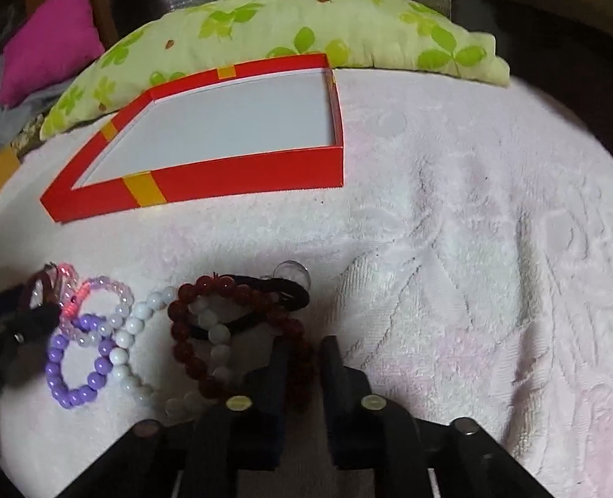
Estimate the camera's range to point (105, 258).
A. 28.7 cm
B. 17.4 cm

B

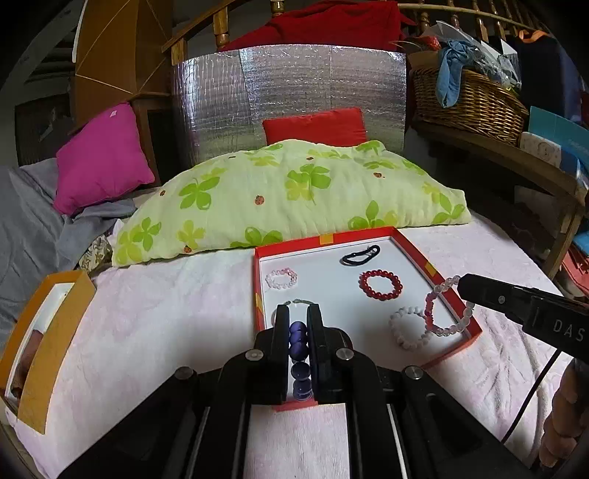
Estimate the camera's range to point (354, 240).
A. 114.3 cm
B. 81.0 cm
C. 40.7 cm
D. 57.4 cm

C

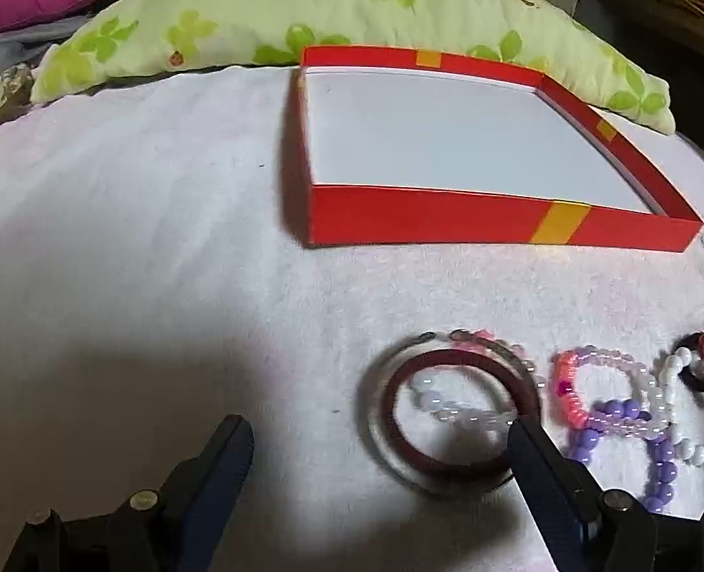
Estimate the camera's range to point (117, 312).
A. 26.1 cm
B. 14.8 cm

B

